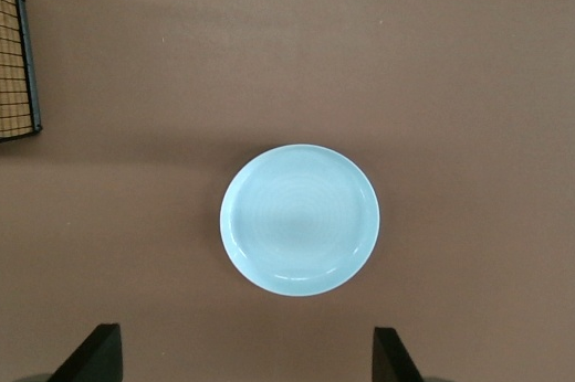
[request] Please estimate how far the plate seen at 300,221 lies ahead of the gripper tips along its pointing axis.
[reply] Roughly 347 millimetres ahead of the tips.
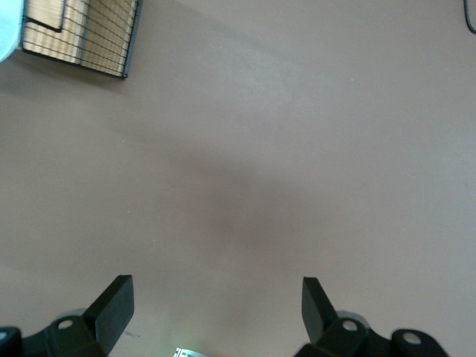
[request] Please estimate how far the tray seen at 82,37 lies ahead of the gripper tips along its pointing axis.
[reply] Roughly 225 millimetres ahead of the tips.
